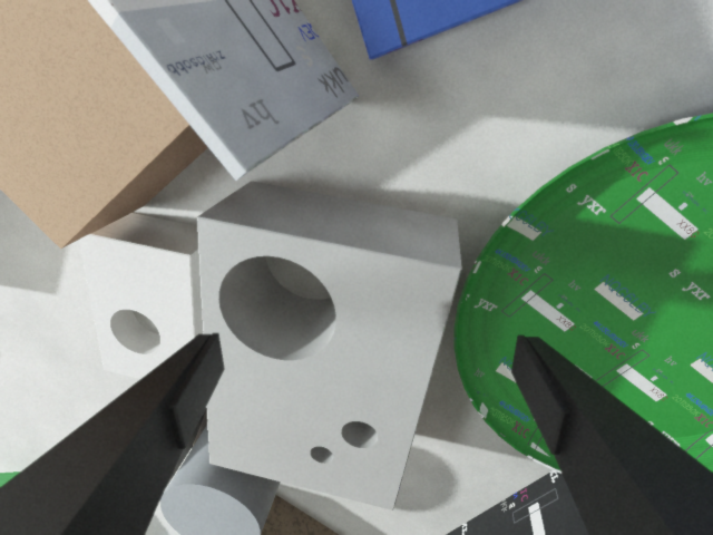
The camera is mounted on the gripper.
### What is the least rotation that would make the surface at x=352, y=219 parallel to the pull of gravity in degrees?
0°

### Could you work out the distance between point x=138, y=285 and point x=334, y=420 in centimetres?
11.0 cm

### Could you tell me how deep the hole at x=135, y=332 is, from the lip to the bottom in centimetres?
1.7 cm

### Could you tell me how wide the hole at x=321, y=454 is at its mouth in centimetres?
1.1 cm

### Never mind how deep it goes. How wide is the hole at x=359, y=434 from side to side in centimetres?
1.6 cm

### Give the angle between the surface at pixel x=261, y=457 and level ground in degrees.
0°

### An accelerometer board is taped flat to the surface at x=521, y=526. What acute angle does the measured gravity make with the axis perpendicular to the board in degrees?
90°

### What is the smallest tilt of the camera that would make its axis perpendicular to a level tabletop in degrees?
29°

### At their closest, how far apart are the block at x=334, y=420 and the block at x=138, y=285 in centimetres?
1.5 cm

